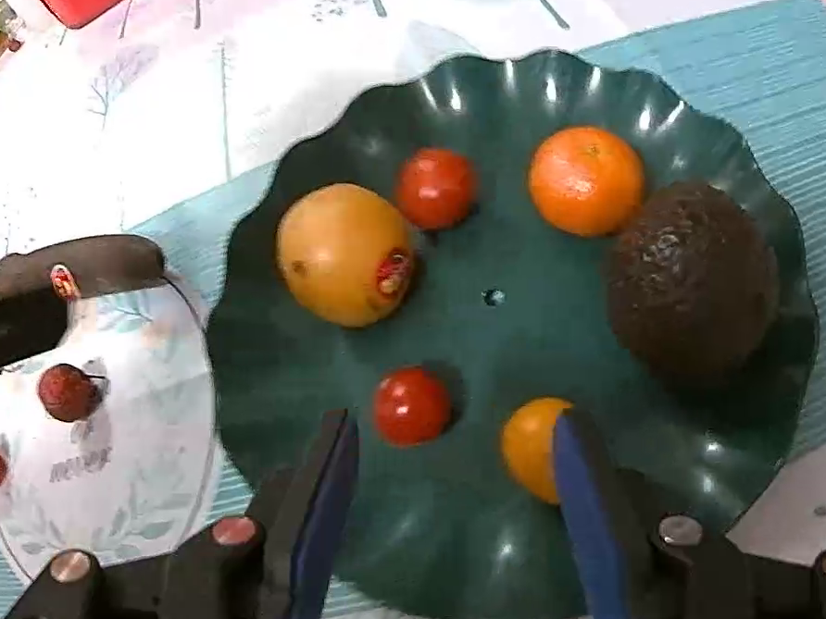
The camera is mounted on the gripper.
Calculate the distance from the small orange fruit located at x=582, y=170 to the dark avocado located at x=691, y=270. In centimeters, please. 6 cm
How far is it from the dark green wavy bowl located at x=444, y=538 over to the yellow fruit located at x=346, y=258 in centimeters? 10 cm
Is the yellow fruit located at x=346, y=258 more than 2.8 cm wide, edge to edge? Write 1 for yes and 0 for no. 1
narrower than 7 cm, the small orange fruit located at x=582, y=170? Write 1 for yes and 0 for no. 1
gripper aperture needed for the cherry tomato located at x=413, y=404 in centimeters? 3 cm
